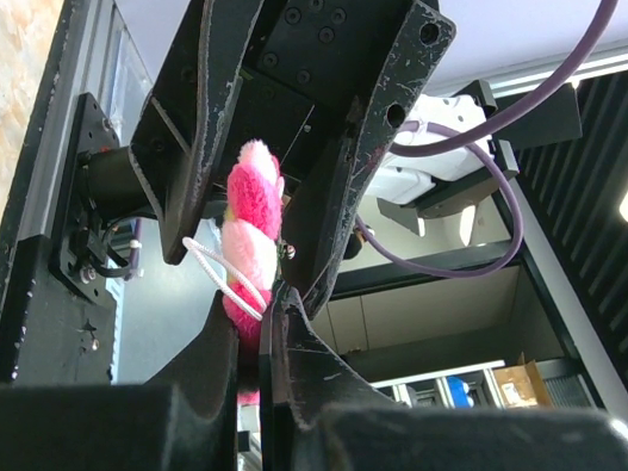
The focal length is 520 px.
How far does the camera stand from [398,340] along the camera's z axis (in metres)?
4.263

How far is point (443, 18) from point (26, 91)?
31.6 centimetres

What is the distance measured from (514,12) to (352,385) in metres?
0.765

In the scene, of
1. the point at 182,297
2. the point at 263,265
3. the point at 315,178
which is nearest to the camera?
the point at 263,265

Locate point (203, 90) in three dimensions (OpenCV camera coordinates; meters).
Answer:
(-0.035, -0.046, 0.158)

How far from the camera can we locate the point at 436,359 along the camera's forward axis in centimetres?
419.7

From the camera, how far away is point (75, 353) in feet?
1.159

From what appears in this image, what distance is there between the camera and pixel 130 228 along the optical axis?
18.60 inches

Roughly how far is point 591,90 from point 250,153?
13.011 feet

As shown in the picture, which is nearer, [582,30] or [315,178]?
[315,178]

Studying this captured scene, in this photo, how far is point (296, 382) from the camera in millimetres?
85

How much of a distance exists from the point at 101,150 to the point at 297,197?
32.3cm

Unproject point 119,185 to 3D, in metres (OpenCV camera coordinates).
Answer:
(-0.158, -0.041, 0.404)

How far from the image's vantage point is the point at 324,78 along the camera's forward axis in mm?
201

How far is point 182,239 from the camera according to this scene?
0.471ft

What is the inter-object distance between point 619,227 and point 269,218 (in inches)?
161.45

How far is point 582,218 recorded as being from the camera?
4056 millimetres

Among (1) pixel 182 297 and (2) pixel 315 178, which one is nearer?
(2) pixel 315 178

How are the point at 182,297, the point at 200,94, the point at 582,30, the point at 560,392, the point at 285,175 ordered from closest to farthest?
the point at 200,94, the point at 285,175, the point at 182,297, the point at 582,30, the point at 560,392

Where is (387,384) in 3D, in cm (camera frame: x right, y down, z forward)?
(52.1, 107.6, 379.8)

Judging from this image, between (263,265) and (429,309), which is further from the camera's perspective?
(429,309)

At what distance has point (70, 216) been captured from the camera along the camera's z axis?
37.5 cm

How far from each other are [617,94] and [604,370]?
1930mm
